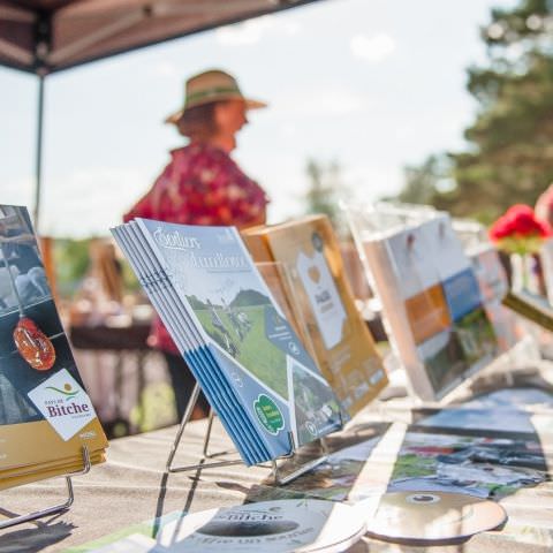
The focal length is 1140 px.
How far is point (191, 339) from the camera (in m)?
1.140
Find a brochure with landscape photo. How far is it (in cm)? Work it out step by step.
Location: (232, 336)
Endpoints: (144, 219), (305, 442)
Size in the image = sqrt((305 - 144)^2 + (442 - 219)^2) = 275 px
Real size: about 28.7 cm
Depth = focal length * real size / size in the image = 1140 * 28.7 / 275 = 119.0 cm
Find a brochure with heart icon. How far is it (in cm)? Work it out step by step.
Location: (324, 305)
Endpoints: (287, 222), (370, 400)
Size in the image = sqrt((370 - 287)^2 + (400 - 222)^2) = 196 px
Real size: about 25.4 cm
Depth = focal length * real size / size in the image = 1140 * 25.4 / 196 = 147.7 cm
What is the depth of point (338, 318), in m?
1.509
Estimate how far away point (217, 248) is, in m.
1.281
